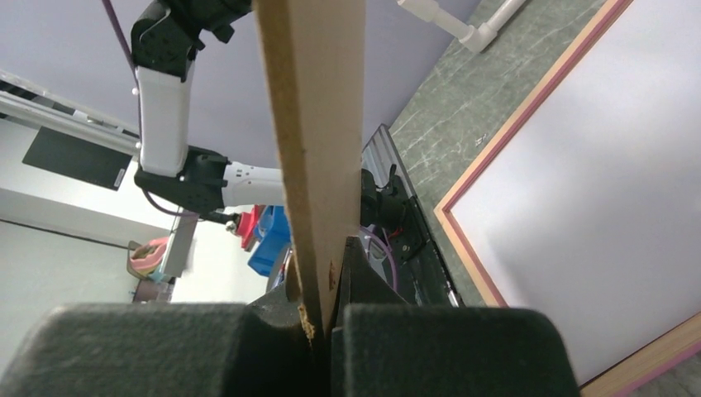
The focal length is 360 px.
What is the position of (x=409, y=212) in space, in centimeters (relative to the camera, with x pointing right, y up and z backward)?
(9.9, -3.0, -67.8)

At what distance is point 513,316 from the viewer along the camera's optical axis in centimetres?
3.3

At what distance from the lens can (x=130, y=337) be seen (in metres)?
0.031

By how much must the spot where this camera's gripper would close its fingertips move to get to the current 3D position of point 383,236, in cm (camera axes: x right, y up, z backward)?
(5.8, -6.2, -57.2)

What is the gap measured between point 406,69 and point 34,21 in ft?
2.508

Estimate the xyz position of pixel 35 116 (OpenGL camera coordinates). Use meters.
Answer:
(-0.692, 0.173, -0.762)

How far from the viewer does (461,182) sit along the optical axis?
1.860 ft

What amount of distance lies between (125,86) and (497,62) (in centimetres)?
78.7

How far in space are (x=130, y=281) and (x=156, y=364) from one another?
11.324 ft

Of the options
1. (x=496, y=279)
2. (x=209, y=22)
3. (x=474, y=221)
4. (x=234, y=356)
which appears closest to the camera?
(x=234, y=356)

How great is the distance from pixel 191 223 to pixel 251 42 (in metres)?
0.576

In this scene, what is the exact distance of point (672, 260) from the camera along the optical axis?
12.65 inches

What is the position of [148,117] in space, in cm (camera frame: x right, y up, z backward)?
(-26.7, 10.1, -45.6)

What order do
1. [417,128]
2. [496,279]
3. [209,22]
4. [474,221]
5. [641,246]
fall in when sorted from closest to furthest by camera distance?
[641,246] → [209,22] → [496,279] → [474,221] → [417,128]

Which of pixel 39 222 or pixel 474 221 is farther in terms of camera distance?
pixel 39 222

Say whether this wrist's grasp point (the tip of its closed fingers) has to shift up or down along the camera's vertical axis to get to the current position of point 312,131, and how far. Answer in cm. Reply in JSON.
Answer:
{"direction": "up", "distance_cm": 3.1}

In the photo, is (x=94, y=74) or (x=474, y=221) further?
(x=94, y=74)

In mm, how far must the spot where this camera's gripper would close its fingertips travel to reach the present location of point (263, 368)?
110

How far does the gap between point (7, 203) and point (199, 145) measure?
268.4cm

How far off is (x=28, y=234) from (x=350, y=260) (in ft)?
11.794

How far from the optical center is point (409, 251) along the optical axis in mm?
640

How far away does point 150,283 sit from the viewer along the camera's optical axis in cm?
289.6

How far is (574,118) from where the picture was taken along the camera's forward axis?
1.486 ft

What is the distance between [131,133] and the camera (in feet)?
2.921

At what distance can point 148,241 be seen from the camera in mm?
2915

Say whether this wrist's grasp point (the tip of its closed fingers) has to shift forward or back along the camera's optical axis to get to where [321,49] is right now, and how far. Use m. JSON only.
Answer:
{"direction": "back", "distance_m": 0.075}

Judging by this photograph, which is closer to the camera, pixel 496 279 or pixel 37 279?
pixel 496 279
